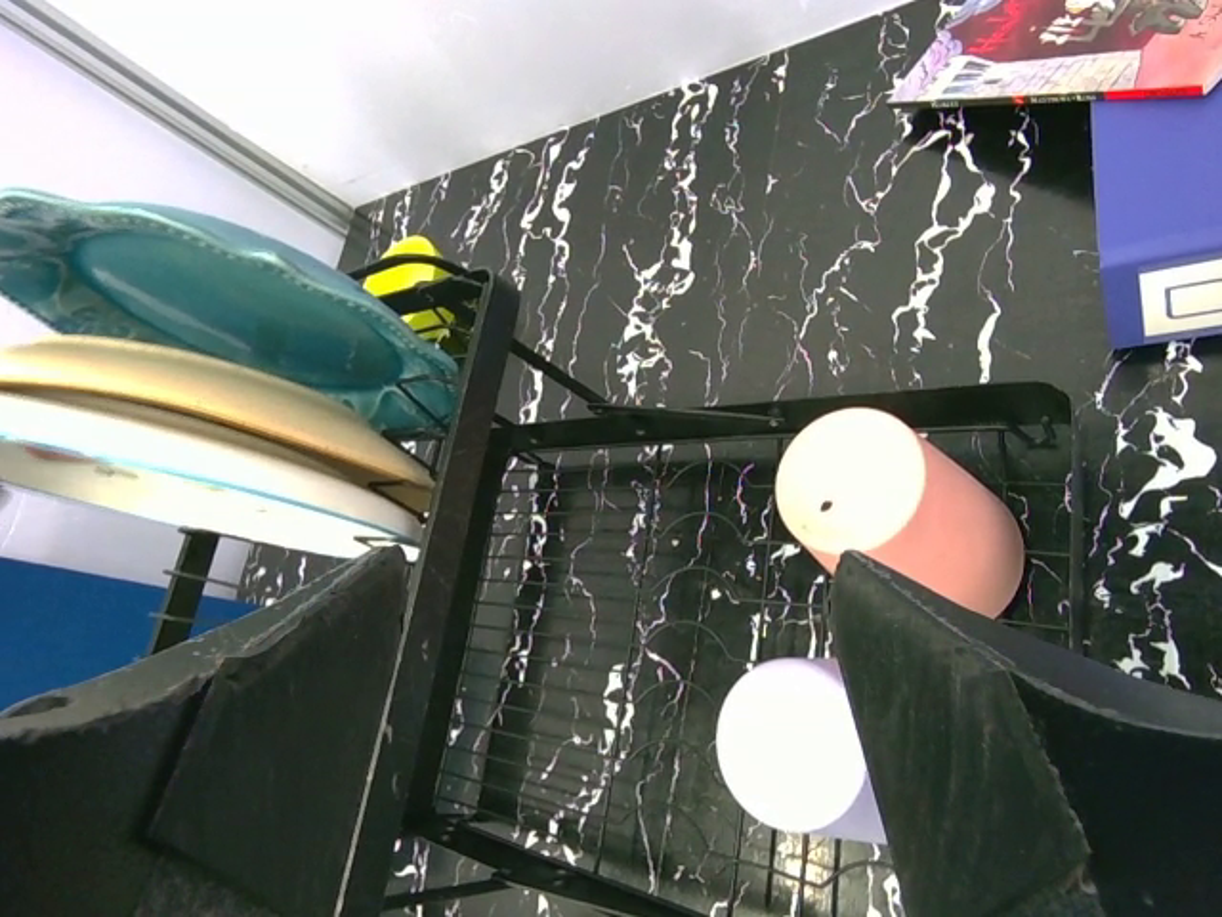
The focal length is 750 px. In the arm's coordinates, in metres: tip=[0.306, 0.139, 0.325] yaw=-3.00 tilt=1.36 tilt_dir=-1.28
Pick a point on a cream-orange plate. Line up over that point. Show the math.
Cream-orange plate: pixel (273, 409)
Spot straight below the gripper: (970, 718)
Gap right in the image ≈ -0.135 m
Gap up in the image ≈ 0.078 m
Image right, in the arm's axes = (cos(yaw), sin(yaw)) = (cos(-3.00), sin(-3.00)) = (-0.990, -0.141)
Image up, in the arm's axes = (-sin(yaw), cos(yaw)) = (0.141, -0.990)
Move = gap right × image right + gap up × image up = -0.135 × (-0.990, -0.141) + 0.078 × (0.141, -0.990) = (0.145, -0.058) m
Goal = tip + move = (0.306, 0.139) + (0.145, -0.058) = (0.451, 0.081) m
Length of the move = √(0.145² + (-0.058)²) = 0.156 m
Lined up already (within 0.02 m)? 0.156 ≥ 0.02, so no
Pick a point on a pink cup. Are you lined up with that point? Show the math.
Pink cup: pixel (863, 486)
Spot straight below the gripper: (970, 718)
Gap right in the image ≈ 0.009 m (as if seen from straight overhead; perspective puts the point's pixel left of the landing spot)
Gap up in the image ≈ 0.069 m
Image right, in the arm's axes = (cos(yaw), sin(yaw)) = (cos(-3.00), sin(-3.00)) = (-0.990, -0.141)
Image up, in the arm's axes = (-sin(yaw), cos(yaw)) = (0.141, -0.990)
Move = gap right × image right + gap up × image up = 0.009 × (-0.990, -0.141) + 0.069 × (0.141, -0.990) = (0.001, -0.070) m
Goal = tip + move = (0.306, 0.139) + (0.001, -0.070) = (0.307, 0.069) m
Length of the move = √(0.001² + (-0.070)²) = 0.070 m
Lined up (within 0.02 m)? 0.070 ≥ 0.02, so no
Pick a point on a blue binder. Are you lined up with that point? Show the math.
Blue binder: pixel (1156, 148)
Spot straight below the gripper: (970, 718)
Gap right in the image ≈ 0.146 m
Gap up in the image ≈ 0.241 m
Image right, in the arm's axes = (cos(yaw), sin(yaw)) = (cos(-3.00), sin(-3.00)) = (-0.990, -0.141)
Image up, in the arm's axes = (-sin(yaw), cos(yaw)) = (0.141, -0.990)
Move = gap right × image right + gap up × image up = 0.146 × (-0.990, -0.141) + 0.241 × (0.141, -0.990) = (-0.111, -0.259) m
Goal = tip + move = (0.306, 0.139) + (-0.111, -0.259) = (0.195, -0.120) m
Length of the move = √((-0.111)² + (-0.259)²) = 0.282 m
Lined up (within 0.02 m)? 0.282 ≥ 0.02, so no
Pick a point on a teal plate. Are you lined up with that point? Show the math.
Teal plate: pixel (138, 272)
Spot straight below the gripper: (970, 718)
Gap right in the image ≈ -0.212 m
Gap up in the image ≈ 0.155 m
Image right, in the arm's axes = (cos(yaw), sin(yaw)) = (cos(-3.00), sin(-3.00)) = (-0.990, -0.141)
Image up, in the arm's axes = (-sin(yaw), cos(yaw)) = (0.141, -0.990)
Move = gap right × image right + gap up × image up = -0.212 × (-0.990, -0.141) + 0.155 × (0.141, -0.990) = (0.232, -0.124) m
Goal = tip + move = (0.306, 0.139) + (0.232, -0.124) = (0.538, 0.015) m
Length of the move = √(0.232² + (-0.124)²) = 0.263 m
Lined up (within 0.02 m)? 0.263 ≥ 0.02, so no
